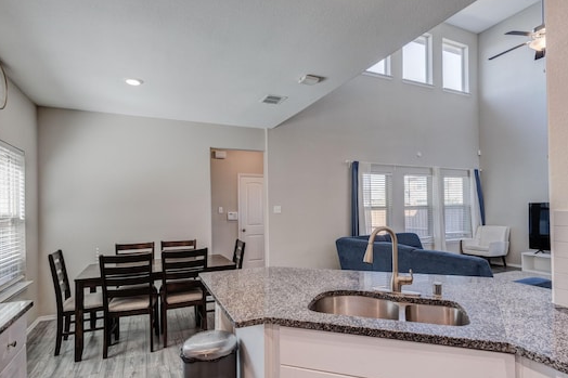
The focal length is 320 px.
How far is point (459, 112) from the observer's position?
7006mm

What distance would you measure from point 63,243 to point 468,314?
447 centimetres

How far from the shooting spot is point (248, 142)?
16.6ft

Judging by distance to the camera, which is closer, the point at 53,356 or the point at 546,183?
the point at 53,356

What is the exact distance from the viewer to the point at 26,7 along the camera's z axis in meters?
2.10

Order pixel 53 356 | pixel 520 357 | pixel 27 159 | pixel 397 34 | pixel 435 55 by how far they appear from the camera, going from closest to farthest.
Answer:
pixel 520 357 < pixel 397 34 < pixel 53 356 < pixel 27 159 < pixel 435 55

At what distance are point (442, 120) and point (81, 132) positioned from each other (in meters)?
6.55

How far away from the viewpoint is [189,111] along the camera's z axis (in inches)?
168

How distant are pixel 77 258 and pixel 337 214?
3.84 m

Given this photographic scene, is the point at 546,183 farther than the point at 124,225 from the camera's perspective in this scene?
Yes

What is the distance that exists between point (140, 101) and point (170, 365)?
2.87 meters

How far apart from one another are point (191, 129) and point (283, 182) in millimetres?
1601

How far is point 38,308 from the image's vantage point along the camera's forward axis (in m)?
3.89

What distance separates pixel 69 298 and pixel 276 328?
119 inches

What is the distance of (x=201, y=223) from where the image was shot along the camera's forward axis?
468 cm

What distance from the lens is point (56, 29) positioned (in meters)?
2.35

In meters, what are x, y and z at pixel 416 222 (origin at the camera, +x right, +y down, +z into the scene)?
(2.73, 0.69, 6.41)

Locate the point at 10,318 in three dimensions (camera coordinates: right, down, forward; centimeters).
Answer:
(-120, 57, 144)

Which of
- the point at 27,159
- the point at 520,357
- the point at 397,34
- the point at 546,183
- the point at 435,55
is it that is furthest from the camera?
the point at 435,55

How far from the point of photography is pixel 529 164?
6.22m

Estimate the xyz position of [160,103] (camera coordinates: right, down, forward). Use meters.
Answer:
(-1.46, -1.02, 3.95)

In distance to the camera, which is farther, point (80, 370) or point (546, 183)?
point (546, 183)

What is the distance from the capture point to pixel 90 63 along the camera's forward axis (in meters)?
2.87
